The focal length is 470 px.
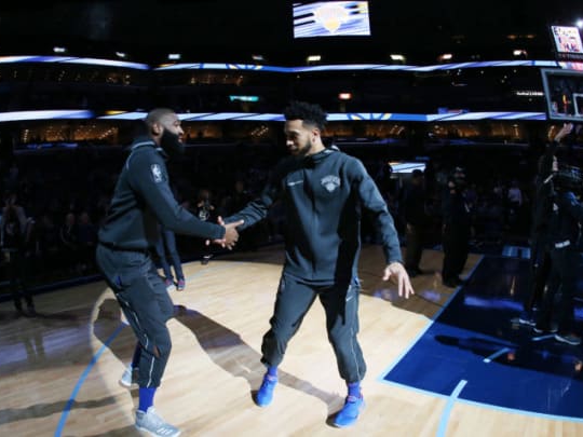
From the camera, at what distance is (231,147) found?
28.0m

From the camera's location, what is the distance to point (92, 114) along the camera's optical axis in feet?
78.5

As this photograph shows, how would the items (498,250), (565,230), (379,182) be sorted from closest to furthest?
(565,230)
(498,250)
(379,182)

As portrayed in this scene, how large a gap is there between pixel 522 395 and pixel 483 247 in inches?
265

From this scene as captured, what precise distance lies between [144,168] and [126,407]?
1.77 meters

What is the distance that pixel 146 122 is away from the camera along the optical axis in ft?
9.47

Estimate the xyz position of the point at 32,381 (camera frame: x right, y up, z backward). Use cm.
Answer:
(-206, -130, -382)

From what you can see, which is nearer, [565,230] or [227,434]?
[227,434]

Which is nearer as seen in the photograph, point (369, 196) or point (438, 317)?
point (369, 196)

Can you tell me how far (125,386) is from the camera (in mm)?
3647

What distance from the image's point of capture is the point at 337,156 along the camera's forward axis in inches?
114

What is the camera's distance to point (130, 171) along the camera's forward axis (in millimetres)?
2704

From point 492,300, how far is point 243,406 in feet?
13.1

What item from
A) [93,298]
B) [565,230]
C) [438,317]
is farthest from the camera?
[93,298]

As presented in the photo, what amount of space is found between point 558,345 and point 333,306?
280 centimetres

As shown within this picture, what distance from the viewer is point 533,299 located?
195 inches

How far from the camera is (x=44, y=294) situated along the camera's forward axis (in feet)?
21.7

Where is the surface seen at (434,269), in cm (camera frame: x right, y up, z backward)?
(239, -85, -779)

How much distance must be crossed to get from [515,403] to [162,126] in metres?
3.07

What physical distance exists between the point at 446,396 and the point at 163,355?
6.74 ft

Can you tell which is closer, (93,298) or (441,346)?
(441,346)

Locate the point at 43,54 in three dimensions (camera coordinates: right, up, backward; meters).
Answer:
(-11.63, 7.71, -22.46)

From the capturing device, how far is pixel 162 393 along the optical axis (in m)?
3.53
